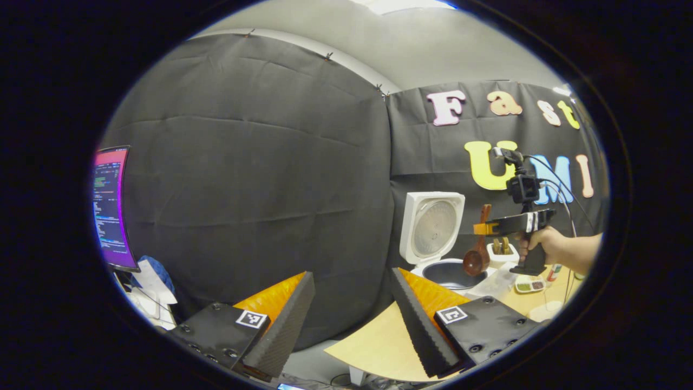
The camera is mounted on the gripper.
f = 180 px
**Tell me the distance between the camera and pixel (417, 202). A rough figure will do.**
450 millimetres

**Distance of pixel (364, 83) from the lens? A rough figure will do.**
1093 millimetres

**For this photo, is pixel (221, 122) or pixel (360, 70) closer to the camera?**
pixel (221, 122)

